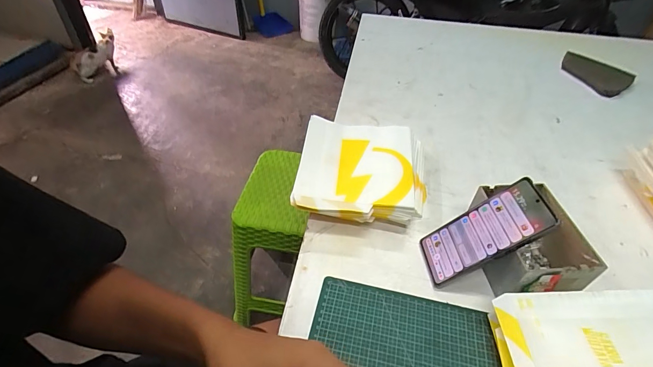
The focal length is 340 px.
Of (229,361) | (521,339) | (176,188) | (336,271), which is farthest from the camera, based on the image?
(176,188)

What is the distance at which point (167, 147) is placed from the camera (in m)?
1.826

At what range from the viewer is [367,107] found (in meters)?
0.806

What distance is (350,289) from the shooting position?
0.439 metres

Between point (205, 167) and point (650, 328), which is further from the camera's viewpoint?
point (205, 167)

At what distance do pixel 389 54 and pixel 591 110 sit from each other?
1.688 feet

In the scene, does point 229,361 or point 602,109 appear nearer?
point 229,361

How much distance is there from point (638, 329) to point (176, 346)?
0.466 m

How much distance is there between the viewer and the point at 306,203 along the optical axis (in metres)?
0.484

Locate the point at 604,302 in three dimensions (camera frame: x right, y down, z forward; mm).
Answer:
(312, 133, 386)

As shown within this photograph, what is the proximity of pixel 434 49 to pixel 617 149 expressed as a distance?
21.54 inches

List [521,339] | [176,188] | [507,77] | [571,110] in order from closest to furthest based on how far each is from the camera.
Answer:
1. [521,339]
2. [571,110]
3. [507,77]
4. [176,188]

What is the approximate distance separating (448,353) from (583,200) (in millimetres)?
393

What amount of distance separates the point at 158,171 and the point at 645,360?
1780mm

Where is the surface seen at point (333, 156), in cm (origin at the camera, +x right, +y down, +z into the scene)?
(1.1, -4.3, 55.2)

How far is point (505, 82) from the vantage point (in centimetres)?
92.3

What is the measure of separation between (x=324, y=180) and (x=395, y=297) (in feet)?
0.625

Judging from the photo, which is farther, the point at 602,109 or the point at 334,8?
the point at 334,8

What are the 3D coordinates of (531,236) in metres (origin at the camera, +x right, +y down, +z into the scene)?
(0.230, 0.060, 0.386)

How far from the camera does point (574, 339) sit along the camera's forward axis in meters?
0.366

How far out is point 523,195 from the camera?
0.415 meters

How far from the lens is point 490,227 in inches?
16.84

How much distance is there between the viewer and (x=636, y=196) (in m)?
0.593
